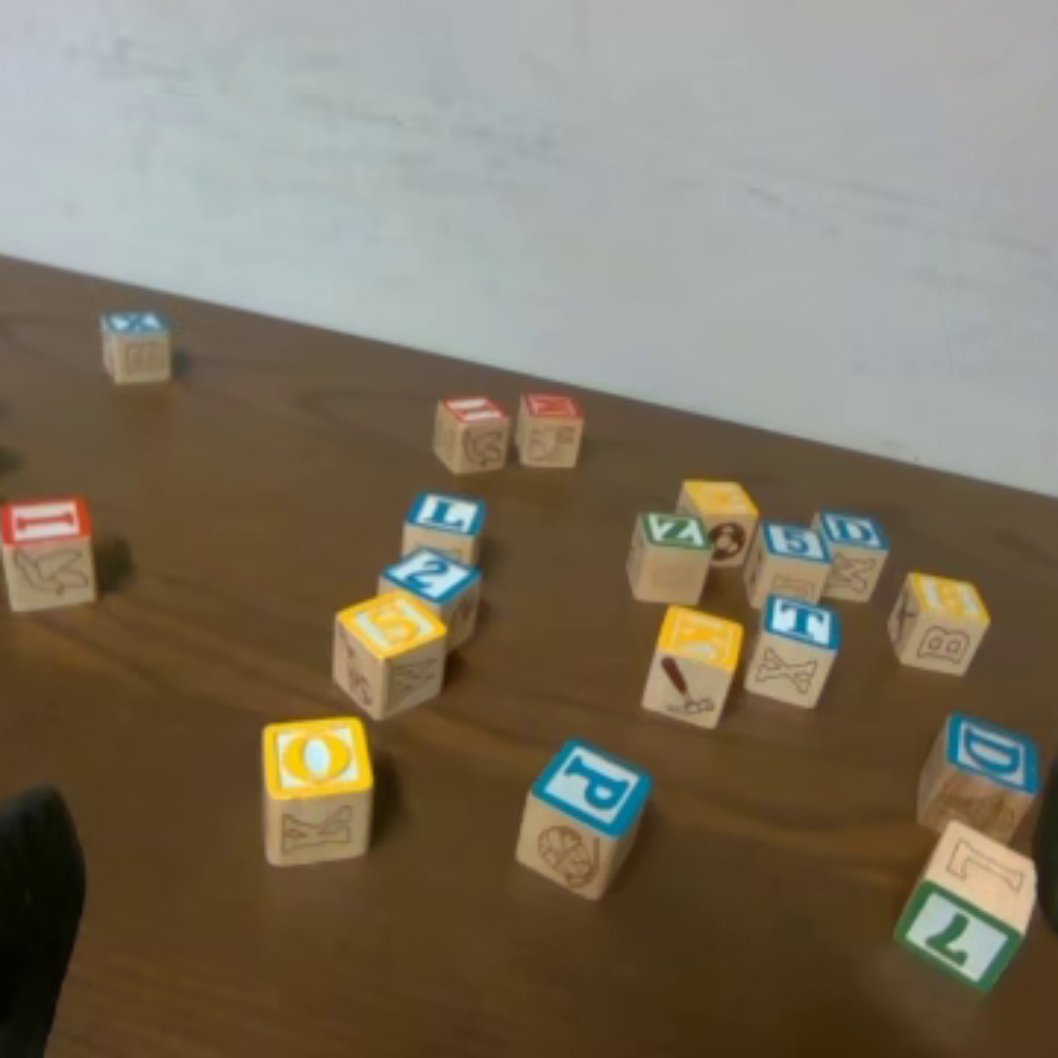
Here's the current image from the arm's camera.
width (the numbered cube located at column 583, row 806): 3.2 cm
less depth (the red-lettered cube located at column 48, row 562 vs the numbered cube located at column 583, row 806): the numbered cube
